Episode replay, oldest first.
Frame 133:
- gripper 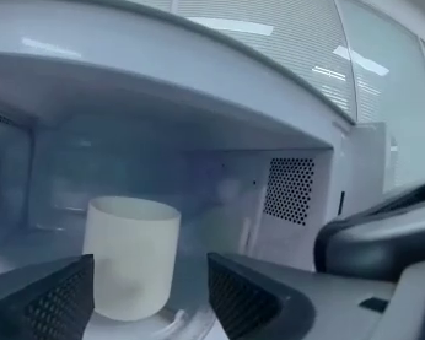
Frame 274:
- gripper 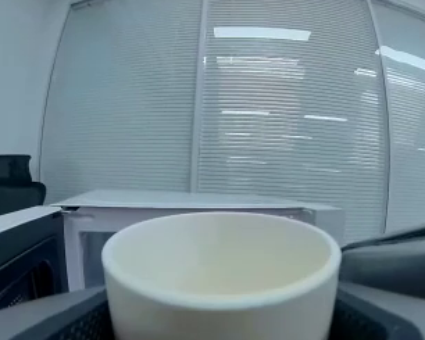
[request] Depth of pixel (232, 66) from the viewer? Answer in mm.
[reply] 1141 millimeters.
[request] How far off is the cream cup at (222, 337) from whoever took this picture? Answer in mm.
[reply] 53 millimeters.
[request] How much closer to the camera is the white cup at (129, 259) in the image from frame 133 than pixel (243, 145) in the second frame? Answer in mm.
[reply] 995 millimeters.
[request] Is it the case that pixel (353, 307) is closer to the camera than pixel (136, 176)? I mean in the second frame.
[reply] Yes.
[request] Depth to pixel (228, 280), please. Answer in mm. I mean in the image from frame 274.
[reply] 116 millimeters.
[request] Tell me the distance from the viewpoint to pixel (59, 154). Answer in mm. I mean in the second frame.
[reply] 1244 millimeters.
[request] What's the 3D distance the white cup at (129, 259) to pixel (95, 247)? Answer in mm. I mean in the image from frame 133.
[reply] 28 millimeters.
